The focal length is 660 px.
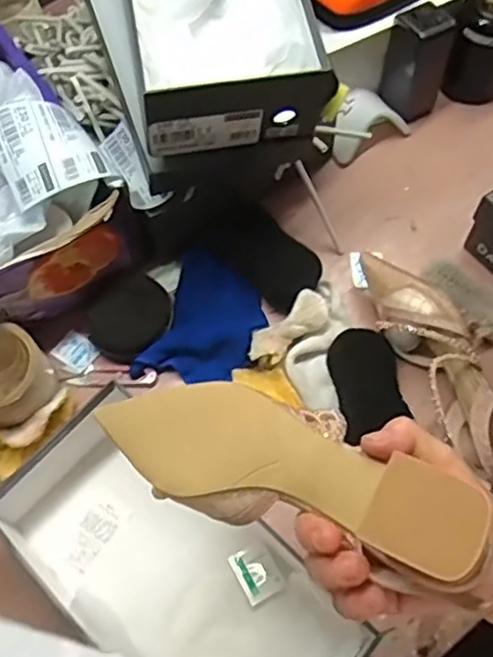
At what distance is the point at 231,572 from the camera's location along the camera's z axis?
1.977 ft

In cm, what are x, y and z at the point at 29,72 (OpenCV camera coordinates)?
(-22.5, -26.6, 65.5)

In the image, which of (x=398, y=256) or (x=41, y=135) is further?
(x=398, y=256)

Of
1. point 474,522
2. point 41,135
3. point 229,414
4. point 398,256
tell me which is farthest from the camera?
point 398,256

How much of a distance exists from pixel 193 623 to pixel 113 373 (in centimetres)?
24.5

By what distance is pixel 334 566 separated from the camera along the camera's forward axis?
34.8 centimetres

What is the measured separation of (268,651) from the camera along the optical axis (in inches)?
22.08

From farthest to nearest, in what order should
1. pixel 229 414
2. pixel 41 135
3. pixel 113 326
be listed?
pixel 113 326, pixel 41 135, pixel 229 414

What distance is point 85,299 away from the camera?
2.293ft

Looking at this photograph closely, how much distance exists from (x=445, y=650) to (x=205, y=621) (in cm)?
20.0

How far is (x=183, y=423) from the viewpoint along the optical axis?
1.318ft

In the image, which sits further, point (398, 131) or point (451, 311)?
point (398, 131)

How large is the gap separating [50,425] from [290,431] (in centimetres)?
33.2

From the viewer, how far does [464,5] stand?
2.371 ft

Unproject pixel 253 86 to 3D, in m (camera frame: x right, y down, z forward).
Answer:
(0.006, -0.202, 0.537)

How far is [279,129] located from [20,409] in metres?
0.36

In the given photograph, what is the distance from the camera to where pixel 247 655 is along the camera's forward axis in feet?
1.84

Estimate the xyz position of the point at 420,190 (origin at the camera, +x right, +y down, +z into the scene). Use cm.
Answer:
(20.2, -16.1, 76.9)

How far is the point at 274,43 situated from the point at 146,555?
0.49 m

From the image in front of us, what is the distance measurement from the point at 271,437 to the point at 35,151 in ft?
1.22

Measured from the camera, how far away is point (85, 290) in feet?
2.28

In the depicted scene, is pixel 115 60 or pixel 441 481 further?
pixel 115 60

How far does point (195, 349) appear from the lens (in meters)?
0.67
